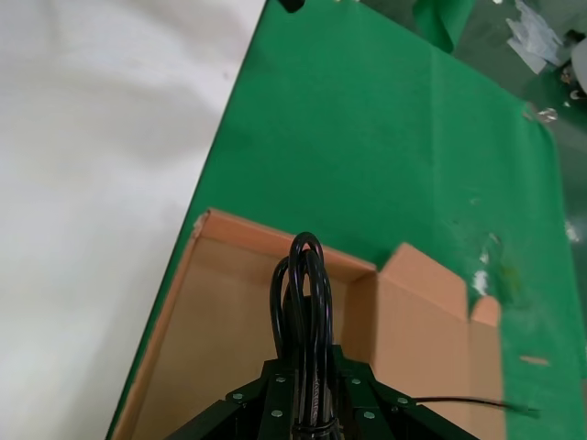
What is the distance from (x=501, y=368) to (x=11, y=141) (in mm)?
577

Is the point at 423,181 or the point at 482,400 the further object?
the point at 423,181

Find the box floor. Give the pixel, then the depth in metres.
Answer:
(229, 330), 0.331 metres

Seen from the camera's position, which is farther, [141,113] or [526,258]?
[526,258]

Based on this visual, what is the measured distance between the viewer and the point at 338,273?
38.0 centimetres

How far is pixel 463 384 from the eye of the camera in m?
0.406

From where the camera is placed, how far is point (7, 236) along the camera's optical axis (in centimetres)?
28.0

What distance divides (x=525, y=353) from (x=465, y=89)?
0.445m

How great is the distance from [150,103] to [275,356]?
0.288 metres

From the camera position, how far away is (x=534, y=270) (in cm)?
53.6

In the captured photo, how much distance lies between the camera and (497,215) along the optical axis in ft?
1.796

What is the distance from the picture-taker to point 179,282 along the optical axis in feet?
1.030

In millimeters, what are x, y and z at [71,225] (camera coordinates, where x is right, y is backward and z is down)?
(-190, -303, 3)

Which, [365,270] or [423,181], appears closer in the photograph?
[365,270]

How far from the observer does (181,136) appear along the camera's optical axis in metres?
0.378

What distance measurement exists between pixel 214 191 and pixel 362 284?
0.183 metres

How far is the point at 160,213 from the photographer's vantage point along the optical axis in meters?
0.339

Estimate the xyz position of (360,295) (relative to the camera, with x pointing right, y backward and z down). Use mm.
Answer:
(68, -372, 76)
